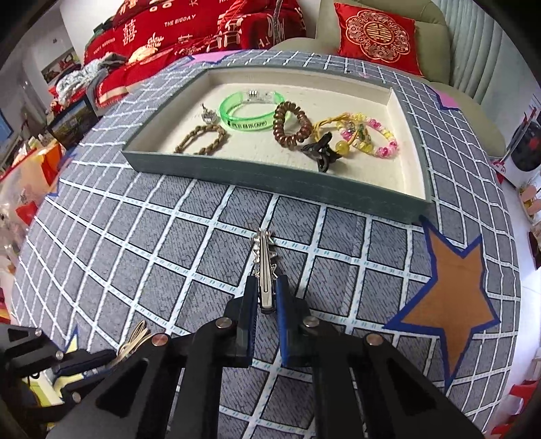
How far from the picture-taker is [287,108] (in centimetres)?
18.6

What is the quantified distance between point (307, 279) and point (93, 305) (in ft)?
0.633

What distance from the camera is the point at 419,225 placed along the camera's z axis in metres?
0.145

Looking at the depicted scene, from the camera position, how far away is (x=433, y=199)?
0.155 metres

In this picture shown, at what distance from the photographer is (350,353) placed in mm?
64

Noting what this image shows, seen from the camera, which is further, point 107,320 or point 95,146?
point 95,146

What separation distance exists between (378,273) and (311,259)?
0.052 metres

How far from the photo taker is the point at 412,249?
13.6 centimetres

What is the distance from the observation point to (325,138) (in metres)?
0.149

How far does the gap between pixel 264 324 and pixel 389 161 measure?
0.189 metres

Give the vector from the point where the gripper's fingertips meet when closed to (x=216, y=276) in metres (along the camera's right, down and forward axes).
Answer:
(-0.035, -0.004, 0.014)

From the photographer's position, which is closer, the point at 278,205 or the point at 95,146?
the point at 278,205

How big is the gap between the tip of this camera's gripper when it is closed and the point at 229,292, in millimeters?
27

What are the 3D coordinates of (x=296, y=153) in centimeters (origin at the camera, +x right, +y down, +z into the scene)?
(3.0, -7.2, 18.3)

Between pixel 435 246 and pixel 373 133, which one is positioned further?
pixel 373 133

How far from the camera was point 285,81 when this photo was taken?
24.9cm

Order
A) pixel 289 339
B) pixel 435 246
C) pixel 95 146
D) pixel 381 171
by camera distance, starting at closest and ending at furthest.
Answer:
pixel 289 339 < pixel 435 246 < pixel 381 171 < pixel 95 146

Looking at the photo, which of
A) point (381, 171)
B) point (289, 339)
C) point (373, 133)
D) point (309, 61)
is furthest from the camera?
point (309, 61)

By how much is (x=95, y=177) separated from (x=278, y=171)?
0.260 metres

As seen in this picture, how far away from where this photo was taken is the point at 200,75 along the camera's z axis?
0.247 m

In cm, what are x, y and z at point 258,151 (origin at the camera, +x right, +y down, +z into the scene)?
(-0.6, -7.5, 18.8)

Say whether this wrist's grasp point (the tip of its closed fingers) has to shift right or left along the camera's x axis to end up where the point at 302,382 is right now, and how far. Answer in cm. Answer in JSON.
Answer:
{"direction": "right", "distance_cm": 2.3}

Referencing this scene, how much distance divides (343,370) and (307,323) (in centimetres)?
2.7

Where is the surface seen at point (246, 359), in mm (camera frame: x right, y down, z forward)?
(-7, 46, 64)

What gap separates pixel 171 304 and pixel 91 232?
0.455 ft

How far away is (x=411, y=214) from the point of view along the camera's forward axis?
0.134 m

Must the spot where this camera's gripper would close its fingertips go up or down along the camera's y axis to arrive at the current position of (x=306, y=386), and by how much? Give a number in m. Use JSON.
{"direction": "down", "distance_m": 0.064}
